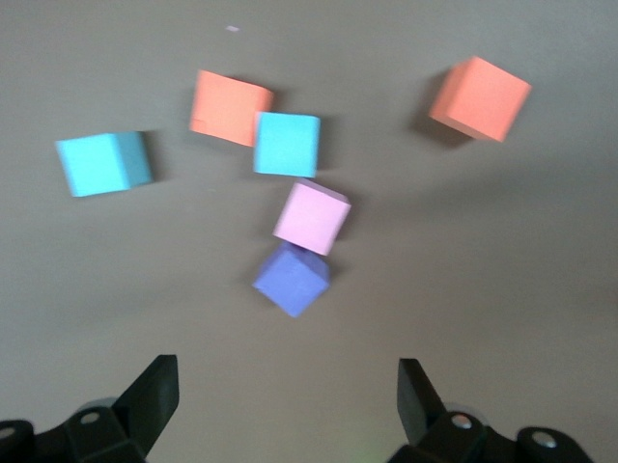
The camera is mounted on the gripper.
If the items were listed from top to bottom as they appear in the image, would the cube at pixel column 103, row 163 come before the purple block at pixel column 293, row 277?

yes

If the photo were rotated 180 degrees, which side of the cube at pixel column 103, row 163 would the purple block at pixel column 293, row 277 be on, left or right?

left

If the image is given a quarter turn clockwise, would the orange block at pixel column 228, row 105 end up above or below the cube at pixel column 103, row 163?

below

